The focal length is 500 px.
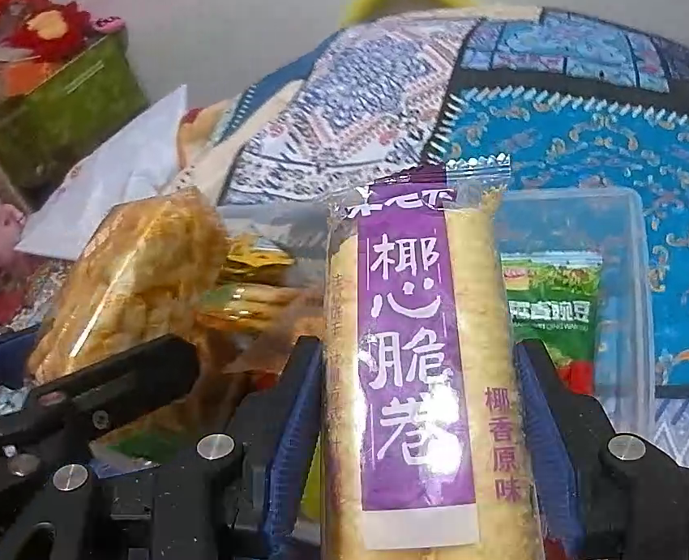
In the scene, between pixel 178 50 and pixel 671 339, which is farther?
pixel 178 50

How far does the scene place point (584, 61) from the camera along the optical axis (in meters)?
0.374

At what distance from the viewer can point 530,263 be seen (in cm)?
22.7

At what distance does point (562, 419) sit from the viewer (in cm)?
8.3

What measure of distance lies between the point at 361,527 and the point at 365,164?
327 mm

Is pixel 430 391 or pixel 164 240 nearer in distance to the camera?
pixel 430 391

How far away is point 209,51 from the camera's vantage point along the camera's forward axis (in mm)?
1433

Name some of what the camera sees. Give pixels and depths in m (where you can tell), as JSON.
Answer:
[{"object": "green pea bag", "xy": [549, 309], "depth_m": 0.211}, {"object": "purple label", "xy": [421, 408], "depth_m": 0.099}, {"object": "golden bag", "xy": [138, 278], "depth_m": 0.147}, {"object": "clear plastic box", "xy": [625, 261]}]

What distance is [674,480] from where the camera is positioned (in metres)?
0.061

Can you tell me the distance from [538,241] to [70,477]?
212 mm

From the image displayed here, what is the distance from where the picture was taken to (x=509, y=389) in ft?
0.332

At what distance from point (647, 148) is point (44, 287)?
0.884 metres

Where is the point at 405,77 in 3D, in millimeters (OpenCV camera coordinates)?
(52, -181, 421)

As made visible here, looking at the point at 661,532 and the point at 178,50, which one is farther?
the point at 178,50

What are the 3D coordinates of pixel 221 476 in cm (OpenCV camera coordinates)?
(-2.1, 3.3, 7.7)

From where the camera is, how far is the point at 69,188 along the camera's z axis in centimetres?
96.9

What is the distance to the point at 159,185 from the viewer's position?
813 millimetres

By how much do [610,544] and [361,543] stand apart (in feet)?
0.151
